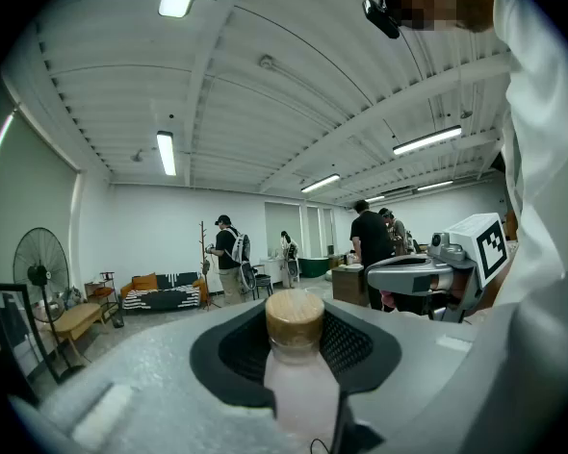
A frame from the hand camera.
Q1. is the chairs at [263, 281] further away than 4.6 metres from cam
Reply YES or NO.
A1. NO.

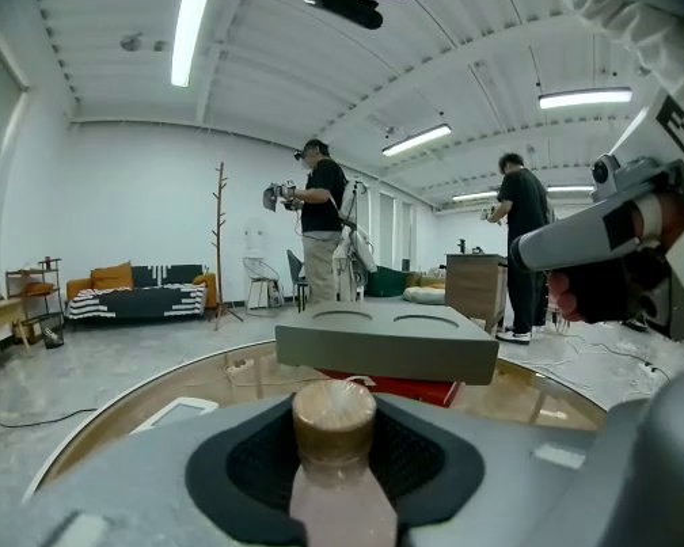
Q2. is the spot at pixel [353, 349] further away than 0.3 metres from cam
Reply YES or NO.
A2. NO.

